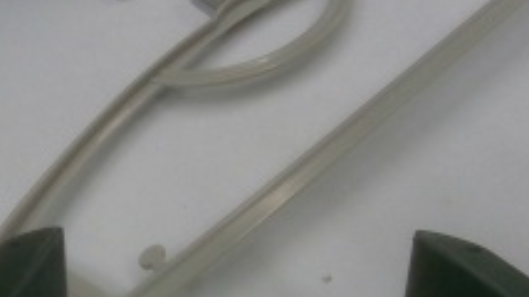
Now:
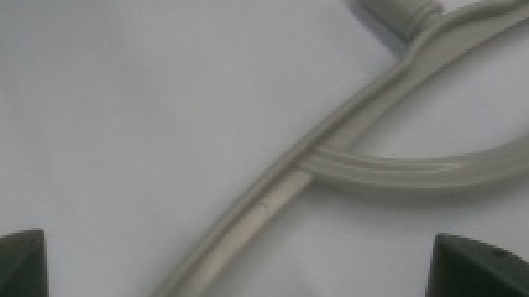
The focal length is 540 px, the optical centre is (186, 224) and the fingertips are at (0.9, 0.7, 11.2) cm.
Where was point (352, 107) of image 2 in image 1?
[182, 46]
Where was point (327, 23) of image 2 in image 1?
[177, 12]
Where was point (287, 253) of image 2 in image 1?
[152, 133]
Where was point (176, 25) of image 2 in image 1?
[85, 26]
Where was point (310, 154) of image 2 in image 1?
[157, 74]
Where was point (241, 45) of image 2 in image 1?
[124, 31]
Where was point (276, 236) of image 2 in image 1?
[144, 124]
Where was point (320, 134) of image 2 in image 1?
[162, 62]
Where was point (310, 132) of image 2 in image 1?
[156, 61]
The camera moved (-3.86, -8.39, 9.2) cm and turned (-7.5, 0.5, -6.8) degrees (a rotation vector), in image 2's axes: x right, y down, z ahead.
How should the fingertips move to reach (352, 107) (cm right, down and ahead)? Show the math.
Same point in image 1: (182, 46)
Lens distortion: small
Without the rotation = (182, 46) rotated by (7.5, -0.5, 6.8) degrees = (204, -36)
Shift in x = 204 − 352 = -148 px
Pixels from centre = 204 − 186 = 18 px
Depth = (focal length × move right − pixels from centre × move ahead) / shift = (540 × (-3.86) − 18 × 9.2) / (-148) = (-2084.4 − 165.6) / (-148) = -2250 / (-148) = 15.2 cm
Right of the camera = (x − centre x) × depth / focal length = (352 − 186) × 15.2 / 540 = 4.7 cm
Down from the camera = (y − centre y) × depth / focal length = (107 − 224) × 15.2 / 540 = -3.3 cm
Offset = (right, down, depth) − fingertips = (4.7, -3.3, 15.2) − (0.9, 0.7, 11.2) = (3.8, -4.0, 4.0) cm
Between the fingers? no
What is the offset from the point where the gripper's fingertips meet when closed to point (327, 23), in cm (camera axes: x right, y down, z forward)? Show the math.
Same point in image 1: (177, 12)
Lens distortion: small
Without the rotation = (177, 12) rotated by (7.5, -0.5, 6.8) degrees = (203, -74)
Shift in x = 203 − 327 = -124 px
Pixels from centre = 203 − 186 = 17 px
Depth = (focal length × move right − pixels from centre × move ahead) / shift = (540 × (-3.86) − 17 × 9.2) / (-124) = (-2084.4 − 156.4) / (-124) = -2240.8 / (-124) = 18.1 cm
Right of the camera = (x − centre x) × depth / focal length = (327 − 186) × 18.1 / 540 = 4.7 cm
Down from the camera = (y − centre y) × depth / focal length = (23 − 224) × 18.1 / 540 = -6.7 cm
Offset = (right, down, depth) − fingertips = (4.7, -6.7, 18.1) − (0.9, 0.7, 11.2) = (3.8, -7.4, 6.9) cm
Between the fingers? no
